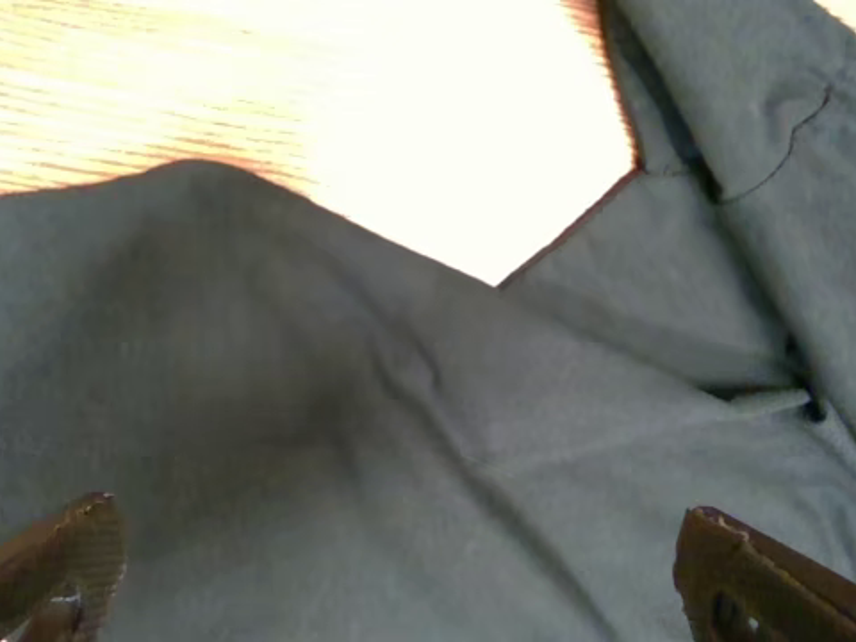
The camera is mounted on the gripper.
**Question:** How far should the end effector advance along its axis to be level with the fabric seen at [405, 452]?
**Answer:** around 133 mm

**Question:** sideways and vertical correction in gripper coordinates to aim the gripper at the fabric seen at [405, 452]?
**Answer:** right by 1 mm / down by 91 mm

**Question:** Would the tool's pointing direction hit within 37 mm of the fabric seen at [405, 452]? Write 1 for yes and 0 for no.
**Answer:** 0

